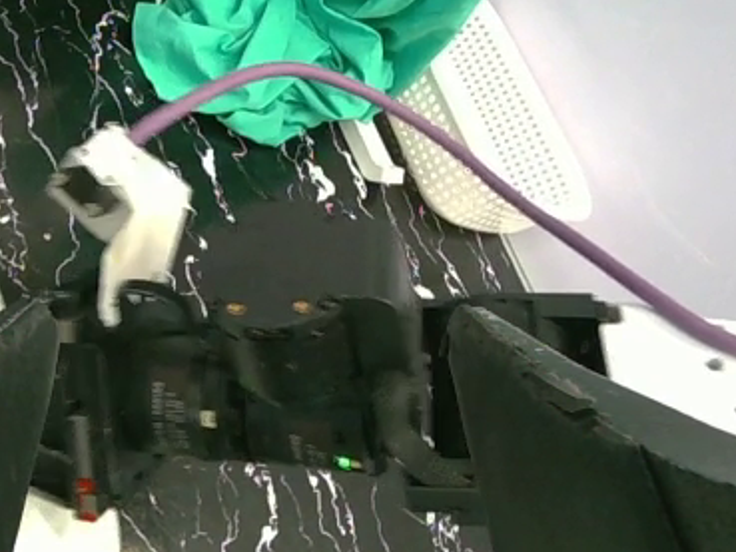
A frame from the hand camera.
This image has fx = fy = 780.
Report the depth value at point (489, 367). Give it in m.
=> Approx. 0.130 m
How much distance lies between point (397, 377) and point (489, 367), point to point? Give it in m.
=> Approx. 0.144 m
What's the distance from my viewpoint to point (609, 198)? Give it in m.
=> Approx. 0.921 m
